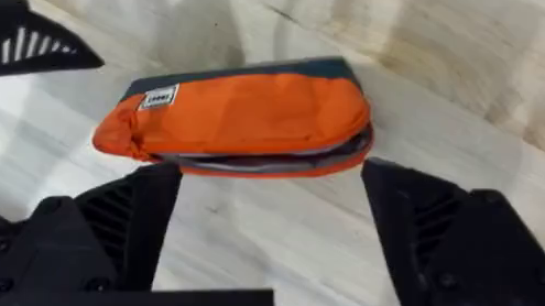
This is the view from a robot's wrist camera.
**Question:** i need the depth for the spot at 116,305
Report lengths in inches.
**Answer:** approx. 3.9 in

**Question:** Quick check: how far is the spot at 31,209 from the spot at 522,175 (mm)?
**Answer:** approx. 522 mm

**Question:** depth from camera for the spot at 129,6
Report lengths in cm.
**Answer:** approx. 35.4 cm

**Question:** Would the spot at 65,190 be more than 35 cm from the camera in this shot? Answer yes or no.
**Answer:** yes

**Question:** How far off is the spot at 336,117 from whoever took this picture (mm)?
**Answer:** approx. 273 mm

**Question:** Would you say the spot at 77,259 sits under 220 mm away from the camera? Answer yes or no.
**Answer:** yes

